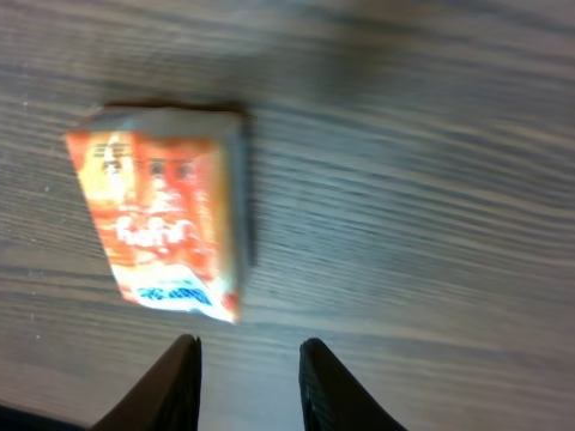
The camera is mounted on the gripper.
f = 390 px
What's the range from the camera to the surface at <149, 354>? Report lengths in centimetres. It's about 21.9cm away.
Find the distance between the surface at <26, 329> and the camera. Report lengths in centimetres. It's roughly 22.7cm from the lens.
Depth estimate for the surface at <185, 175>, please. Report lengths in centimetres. Roughly 10.9cm from the viewpoint.
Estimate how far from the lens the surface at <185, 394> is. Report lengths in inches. Roughly 3.0in from the viewpoint.
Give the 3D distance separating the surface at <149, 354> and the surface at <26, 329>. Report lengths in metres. approx 0.082m
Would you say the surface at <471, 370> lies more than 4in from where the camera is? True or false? True.
